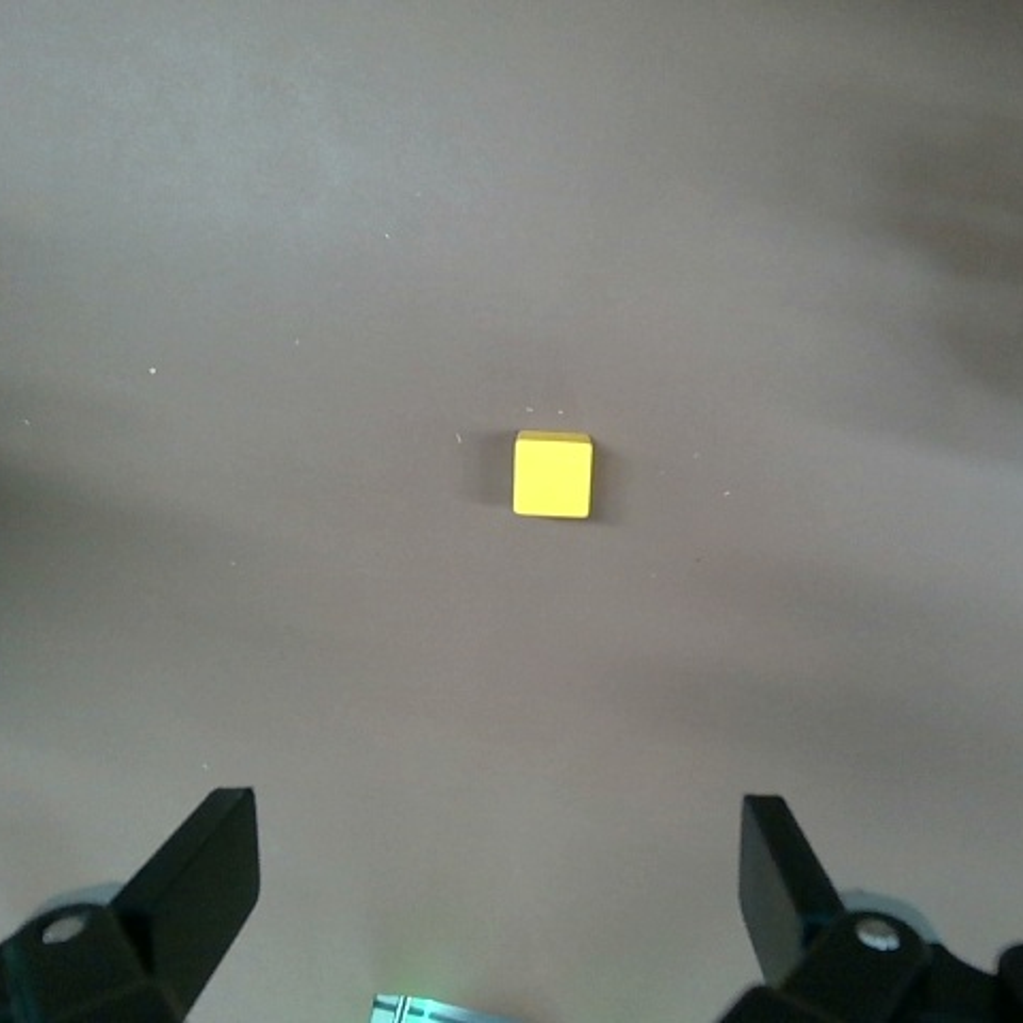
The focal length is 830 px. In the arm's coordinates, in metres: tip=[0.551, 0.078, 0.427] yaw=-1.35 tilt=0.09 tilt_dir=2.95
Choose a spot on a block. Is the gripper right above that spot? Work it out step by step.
Block: at (553, 463)
Spot straight below the gripper: (559, 492)
Error right in the picture ≈ -0.004 m
Error up in the picture ≈ 0.019 m
Picture right, in the arm's axes = (cos(yaw), sin(yaw)) = (cos(-1.35), sin(-1.35)) = (0.219, -0.976)
Picture up, in the arm's axes = (-sin(yaw), cos(yaw)) = (0.976, 0.219)
Move = error right · picture right + error up · picture up = -0.004 · (0.219, -0.976) + 0.019 · (0.976, 0.219) = (0.018, 0.008) m
Target = tip + move = (0.551, 0.078) + (0.018, 0.008) = (0.569, 0.086) m
Length of the move = √(0.018² + 0.008²) = 0.01970 m
Lined up (within 0.02 m)? 0.01970 < 0.02, so yes
